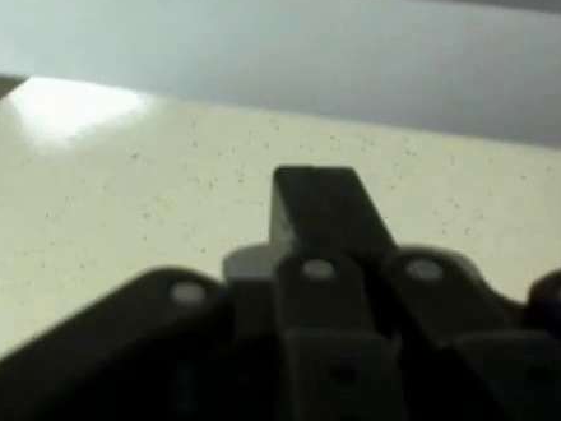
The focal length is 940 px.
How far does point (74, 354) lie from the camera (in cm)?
10.7

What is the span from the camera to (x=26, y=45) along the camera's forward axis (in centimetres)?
13.7

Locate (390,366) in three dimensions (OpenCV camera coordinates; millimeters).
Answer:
(11, 16, 104)

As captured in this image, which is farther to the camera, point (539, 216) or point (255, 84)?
point (539, 216)

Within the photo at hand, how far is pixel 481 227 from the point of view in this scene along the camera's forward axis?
1.04m

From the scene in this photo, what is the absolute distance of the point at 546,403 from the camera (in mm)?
100

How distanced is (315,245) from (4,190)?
940mm

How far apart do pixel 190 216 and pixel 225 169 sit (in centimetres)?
6.7

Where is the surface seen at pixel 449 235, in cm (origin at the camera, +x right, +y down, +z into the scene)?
(17.7, 2.5, 104.6)

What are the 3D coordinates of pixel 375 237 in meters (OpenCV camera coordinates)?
(0.014, 0.004, 0.144)

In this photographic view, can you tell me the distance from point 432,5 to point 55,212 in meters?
0.94

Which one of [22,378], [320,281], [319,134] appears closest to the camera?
[22,378]

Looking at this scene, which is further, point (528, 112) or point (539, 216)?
point (539, 216)

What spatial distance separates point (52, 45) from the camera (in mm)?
137

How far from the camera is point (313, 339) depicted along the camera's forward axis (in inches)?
4.24

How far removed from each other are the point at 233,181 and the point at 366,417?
0.94m

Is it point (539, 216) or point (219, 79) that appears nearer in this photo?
point (219, 79)

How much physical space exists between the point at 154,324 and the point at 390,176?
0.92m

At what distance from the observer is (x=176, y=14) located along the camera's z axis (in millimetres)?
135

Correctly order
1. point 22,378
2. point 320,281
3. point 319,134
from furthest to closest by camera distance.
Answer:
point 319,134 → point 320,281 → point 22,378

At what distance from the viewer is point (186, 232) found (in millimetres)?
1046

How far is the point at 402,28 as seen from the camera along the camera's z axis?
0.14 metres
